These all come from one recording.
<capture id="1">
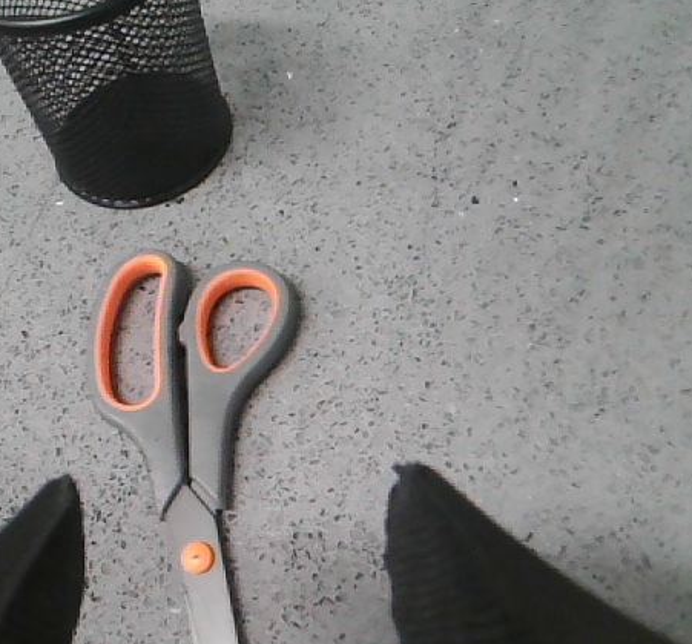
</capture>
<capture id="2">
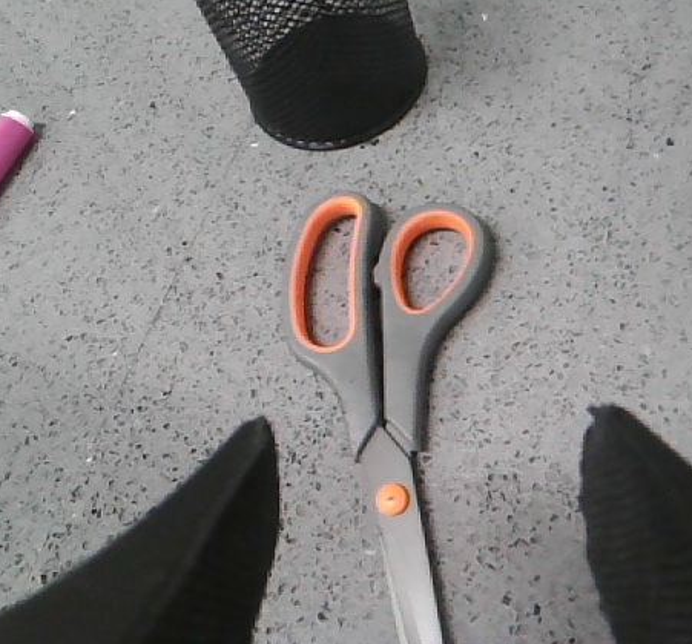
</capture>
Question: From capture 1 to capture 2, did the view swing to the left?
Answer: yes

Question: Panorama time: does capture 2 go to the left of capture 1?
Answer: yes

